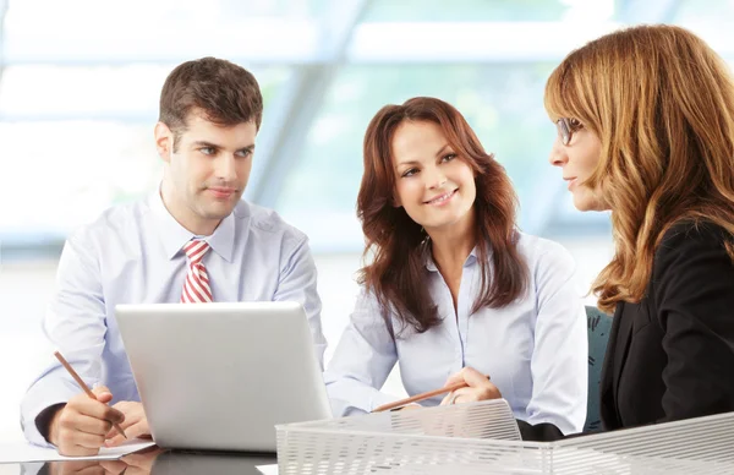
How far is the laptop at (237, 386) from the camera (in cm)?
305.3
